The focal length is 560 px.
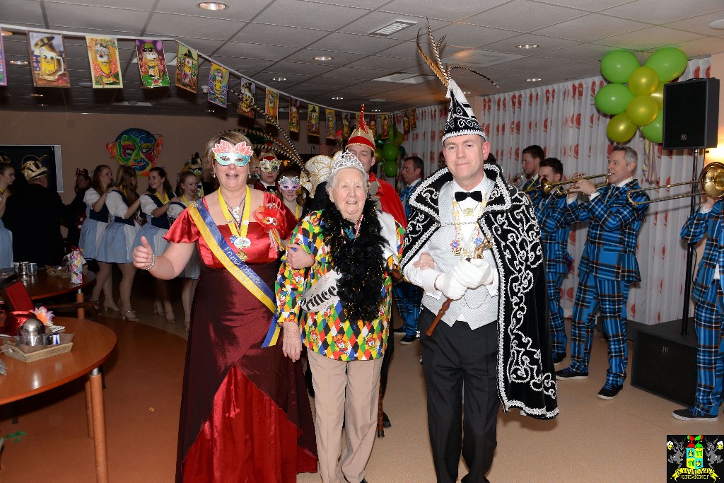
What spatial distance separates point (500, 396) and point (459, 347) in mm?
282

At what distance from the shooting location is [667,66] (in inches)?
191

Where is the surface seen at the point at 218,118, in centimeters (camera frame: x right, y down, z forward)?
(-294, -251, 1141)

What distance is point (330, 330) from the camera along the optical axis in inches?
101

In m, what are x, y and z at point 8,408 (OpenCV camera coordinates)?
(-2.58, 1.22, 4.07)

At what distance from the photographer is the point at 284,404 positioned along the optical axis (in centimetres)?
284

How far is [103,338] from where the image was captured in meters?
2.87

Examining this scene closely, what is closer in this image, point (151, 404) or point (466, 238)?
point (466, 238)

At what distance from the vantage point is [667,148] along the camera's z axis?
4.61 m

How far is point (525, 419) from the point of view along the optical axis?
382cm

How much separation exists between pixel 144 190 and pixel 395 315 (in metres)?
6.46

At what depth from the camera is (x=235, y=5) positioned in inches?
153

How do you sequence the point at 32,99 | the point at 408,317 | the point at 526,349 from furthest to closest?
the point at 32,99
the point at 408,317
the point at 526,349

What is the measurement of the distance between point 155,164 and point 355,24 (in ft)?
25.6

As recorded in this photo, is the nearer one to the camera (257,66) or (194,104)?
(257,66)

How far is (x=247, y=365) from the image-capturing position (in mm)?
2699

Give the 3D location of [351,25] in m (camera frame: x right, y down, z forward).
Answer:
(-0.09, -1.70, 4.41)

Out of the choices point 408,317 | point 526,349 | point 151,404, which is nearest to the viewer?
point 526,349

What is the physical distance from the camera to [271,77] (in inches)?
261

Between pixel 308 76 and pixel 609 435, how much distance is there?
4.88m

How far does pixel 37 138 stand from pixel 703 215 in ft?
35.0

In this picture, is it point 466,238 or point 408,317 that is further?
point 408,317

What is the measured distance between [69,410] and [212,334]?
2.15m
